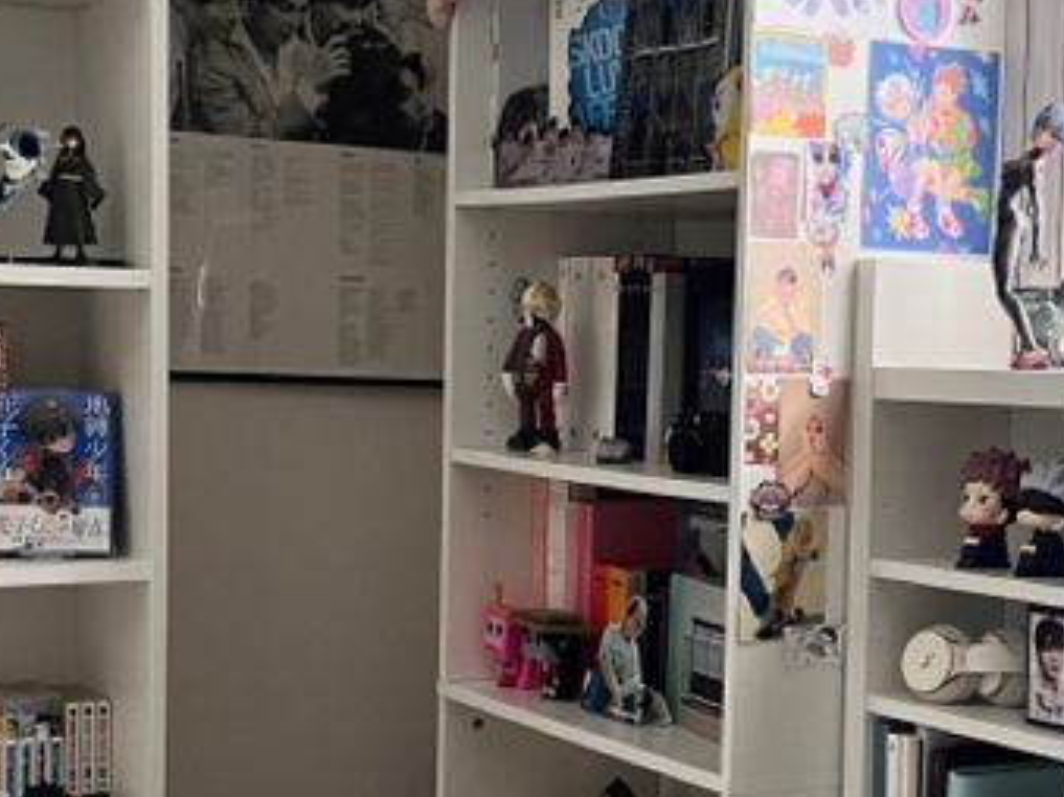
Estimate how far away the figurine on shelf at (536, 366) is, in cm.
277.0
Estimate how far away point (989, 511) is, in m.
2.27
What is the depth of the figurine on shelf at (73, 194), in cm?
272.3
